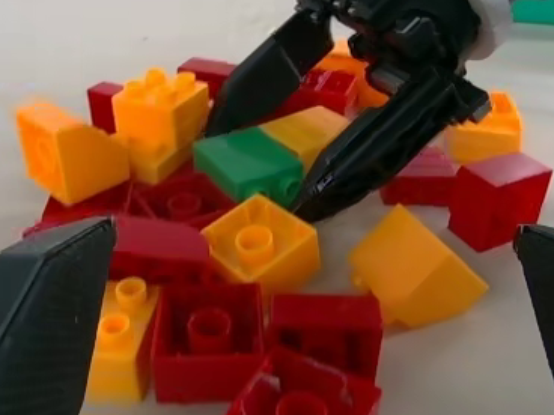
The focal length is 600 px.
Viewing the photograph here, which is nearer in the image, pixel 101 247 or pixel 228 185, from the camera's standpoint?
pixel 101 247

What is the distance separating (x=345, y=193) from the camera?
22.1cm

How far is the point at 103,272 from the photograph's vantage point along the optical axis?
3.81 inches

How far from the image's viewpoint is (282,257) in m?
0.194

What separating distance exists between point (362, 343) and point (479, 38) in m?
0.128

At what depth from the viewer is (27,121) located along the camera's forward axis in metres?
0.223

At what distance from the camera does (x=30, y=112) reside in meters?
0.227

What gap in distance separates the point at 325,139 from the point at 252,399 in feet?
0.403

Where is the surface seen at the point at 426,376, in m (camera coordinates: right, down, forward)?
(0.046, 0.052, 0.182)

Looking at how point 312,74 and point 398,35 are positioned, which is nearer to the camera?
point 398,35

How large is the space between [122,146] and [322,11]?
102mm

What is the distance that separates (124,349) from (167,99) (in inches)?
4.17

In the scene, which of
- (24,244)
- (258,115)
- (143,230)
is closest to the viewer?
(24,244)

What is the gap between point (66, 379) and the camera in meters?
0.080

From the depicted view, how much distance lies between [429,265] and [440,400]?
0.041 meters

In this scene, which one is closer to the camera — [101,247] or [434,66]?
[101,247]

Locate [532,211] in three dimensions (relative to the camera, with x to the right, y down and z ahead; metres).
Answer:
(0.100, 0.001, 0.231)

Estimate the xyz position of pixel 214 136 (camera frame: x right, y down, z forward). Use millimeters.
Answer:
(-27, -31, 256)

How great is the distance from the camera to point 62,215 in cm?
22.6

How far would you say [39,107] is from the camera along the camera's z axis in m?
0.231

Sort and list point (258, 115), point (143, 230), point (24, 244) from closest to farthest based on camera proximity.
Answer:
point (24, 244) → point (143, 230) → point (258, 115)

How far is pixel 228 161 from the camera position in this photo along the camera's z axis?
22.9 centimetres

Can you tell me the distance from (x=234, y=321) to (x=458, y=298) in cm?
7.6
